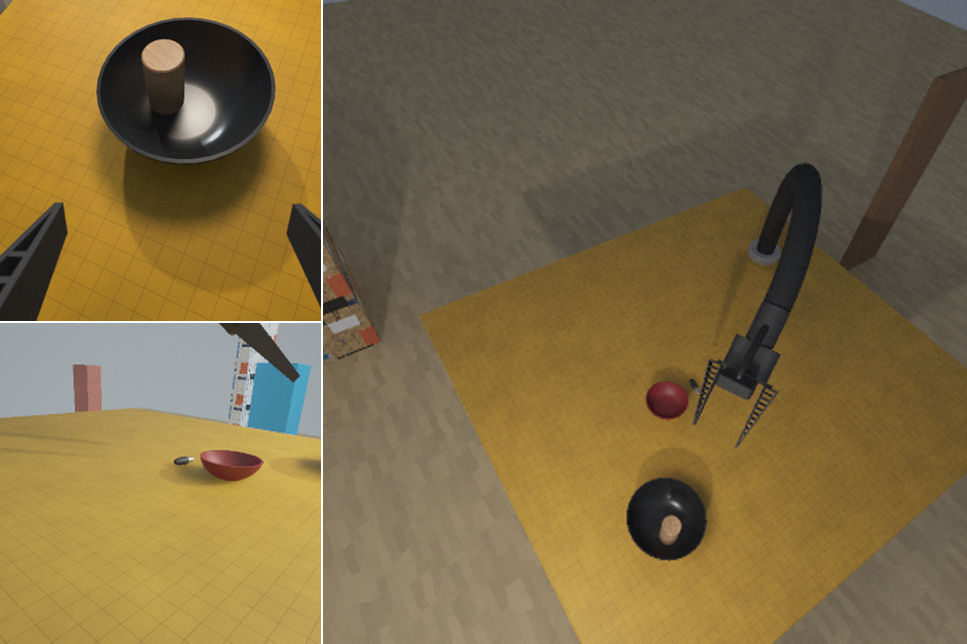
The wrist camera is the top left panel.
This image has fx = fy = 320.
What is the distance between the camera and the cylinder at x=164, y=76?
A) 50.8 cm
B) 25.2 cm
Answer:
B
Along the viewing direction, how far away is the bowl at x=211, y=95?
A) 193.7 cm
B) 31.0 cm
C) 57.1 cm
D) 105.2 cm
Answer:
B
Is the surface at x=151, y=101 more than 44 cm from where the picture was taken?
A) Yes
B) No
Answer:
B
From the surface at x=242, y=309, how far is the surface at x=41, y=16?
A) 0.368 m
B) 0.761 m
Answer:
A
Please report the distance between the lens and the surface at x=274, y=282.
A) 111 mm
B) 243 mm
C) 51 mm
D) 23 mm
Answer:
B
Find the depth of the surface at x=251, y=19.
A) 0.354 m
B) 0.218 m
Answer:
A
